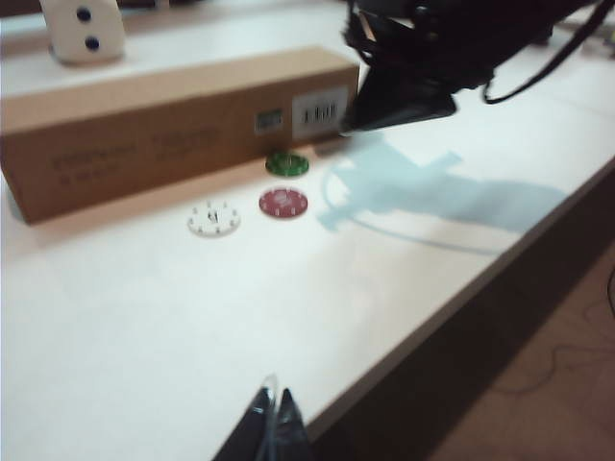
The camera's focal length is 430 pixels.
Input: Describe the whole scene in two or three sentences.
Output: A long cardboard box lies on a white table, with three round chips in front of it and a white block with dark dots behind it. A dark mechanical gripper reaches in from the upper right and casts a shadow on the table. Another dark gripper-like part shows at the bottom edge.
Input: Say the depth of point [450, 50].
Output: Measured from the camera, point [450, 50] is 25.6 cm away.
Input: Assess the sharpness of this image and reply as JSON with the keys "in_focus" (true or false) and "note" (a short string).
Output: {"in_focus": false, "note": "The image looks soft and somewhat blurry."}
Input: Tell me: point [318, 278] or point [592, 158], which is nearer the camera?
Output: Of point [318, 278] and point [592, 158], the lower depth value goes to point [318, 278].
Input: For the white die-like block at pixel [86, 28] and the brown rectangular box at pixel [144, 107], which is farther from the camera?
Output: Between the brown rectangular box at pixel [144, 107] and the white die-like block at pixel [86, 28], the one that lies farther from the camera is the white die-like block.
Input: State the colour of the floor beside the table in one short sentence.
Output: The floor is a dark reddish brown.
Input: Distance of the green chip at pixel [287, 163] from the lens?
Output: The green chip at pixel [287, 163] has a depth from the camera of 38.3 cm.
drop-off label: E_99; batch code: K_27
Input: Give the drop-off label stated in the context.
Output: E_99
